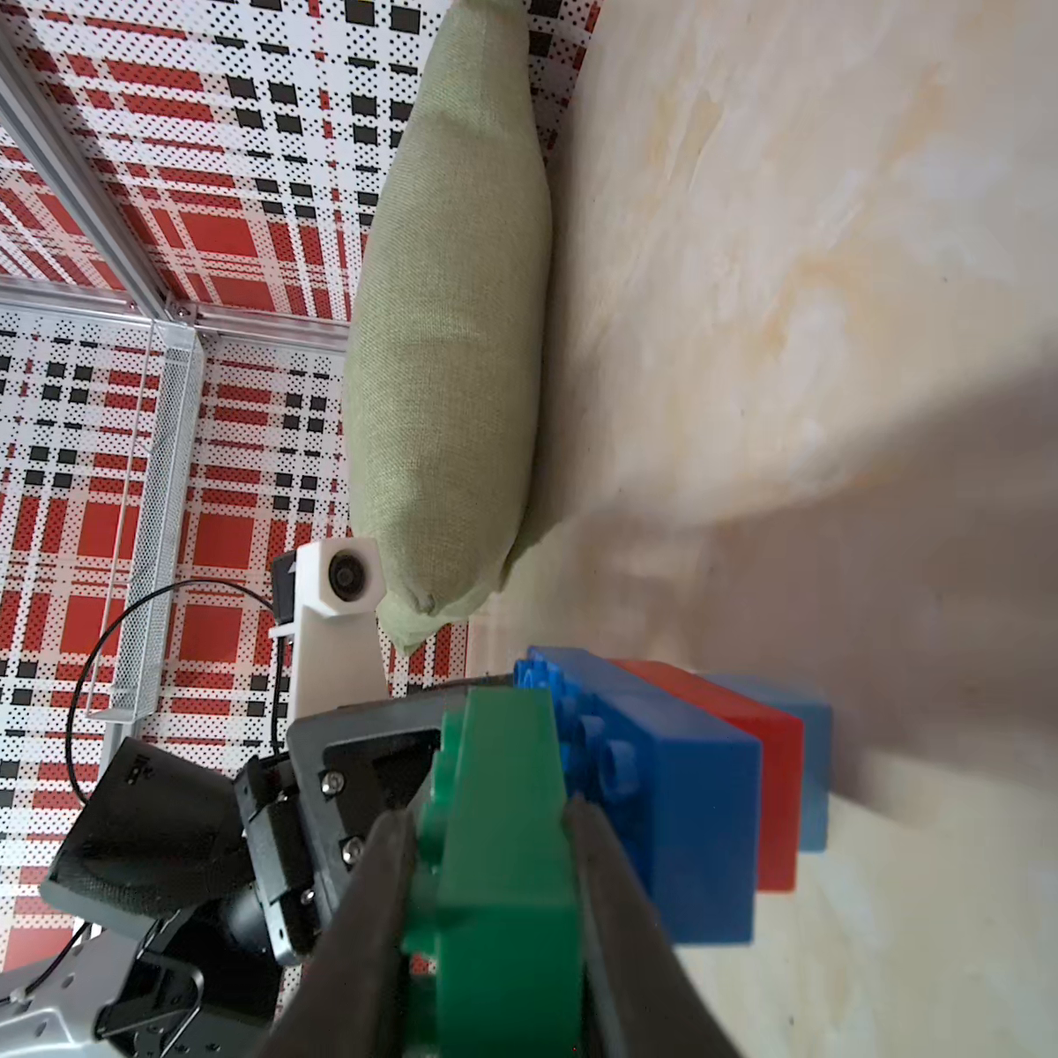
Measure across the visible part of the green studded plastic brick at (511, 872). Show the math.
Physical span: about 2.1 cm
Opposite edges: (416, 872), (574, 872)
Span in pixels = 574 - 416 = 158 px
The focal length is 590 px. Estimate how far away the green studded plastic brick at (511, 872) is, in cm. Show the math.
Depth = focal length * physical span / span in pixels = 590 * 2.1 / 158 = 7.8 cm
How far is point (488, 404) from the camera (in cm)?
36.0
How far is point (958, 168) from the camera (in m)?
0.120
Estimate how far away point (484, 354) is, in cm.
36.7
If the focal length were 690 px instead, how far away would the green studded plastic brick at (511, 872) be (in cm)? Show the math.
Depth = focal length * physical span / span in pixels = 690 * 2.1 / 158 = 9.2 cm
